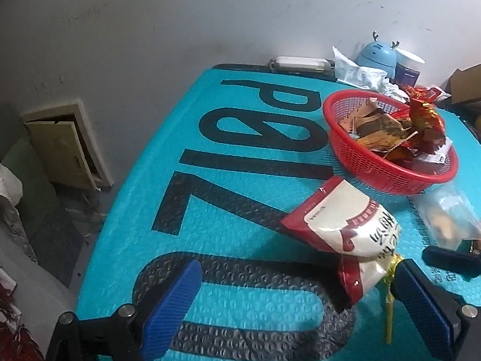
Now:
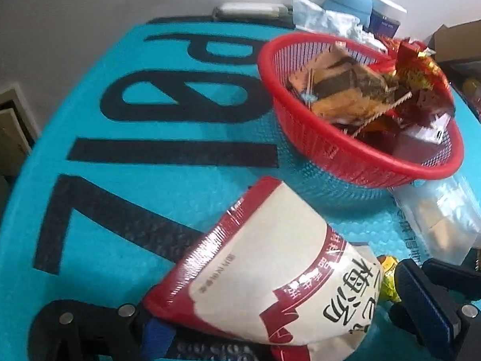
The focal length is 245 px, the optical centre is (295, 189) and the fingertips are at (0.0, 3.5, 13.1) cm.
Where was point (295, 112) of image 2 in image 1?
[348, 142]
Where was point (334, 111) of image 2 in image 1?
[370, 144]
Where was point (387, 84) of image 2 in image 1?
[403, 126]
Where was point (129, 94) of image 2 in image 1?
[222, 124]
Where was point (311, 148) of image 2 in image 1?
[356, 167]
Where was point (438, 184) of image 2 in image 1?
[441, 191]
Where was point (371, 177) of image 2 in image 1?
[395, 186]
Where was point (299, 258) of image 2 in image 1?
[356, 209]
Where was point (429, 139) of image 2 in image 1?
[434, 161]
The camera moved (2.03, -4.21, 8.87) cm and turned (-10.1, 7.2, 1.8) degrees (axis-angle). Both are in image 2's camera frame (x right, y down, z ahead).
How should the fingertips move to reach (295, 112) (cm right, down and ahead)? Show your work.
Same point in image 1: (348, 142)
Lens distortion: too large to triangulate
Estimated depth ≈ 12.5 cm
Right of the camera ≈ 0.0 cm
Down from the camera ≈ -4.1 cm
Offset = (right, down, depth) - fingertips = (0.0, -4.1, 12.5) - (0.0, 3.5, 13.1) = (0.0, -7.6, -0.6) cm
Between the fingers? no
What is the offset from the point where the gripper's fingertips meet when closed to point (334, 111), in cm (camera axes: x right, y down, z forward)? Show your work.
Same point in image 1: (370, 144)
Lens distortion: small
Corrected for the turn = (370, 144) rotated by (10.1, -7.2, -1.8) degrees = (338, 97)
Disparity in y = 97 - 111 = -14 px
Pixels from centre = 97 - 189 = -92 px
Depth = (focal length × move down - pixels from centre × move ahead) / disparity = (245 × (-4.21) - (-92) × 8.87) / (-14) = (-1031.45 - (-816.04)) / (-14) = -215.41 / (-14) = 15.4 cm
Right of the camera ≈ 2.5 cm
Down from the camera ≈ -5.1 cm
Offset = (right, down, depth) - fingertips = (2.5, -5.1, 15.4) - (0.0, 3.5, 13.1) = (2.5, -8.6, 2.3) cm
Between the fingers? no
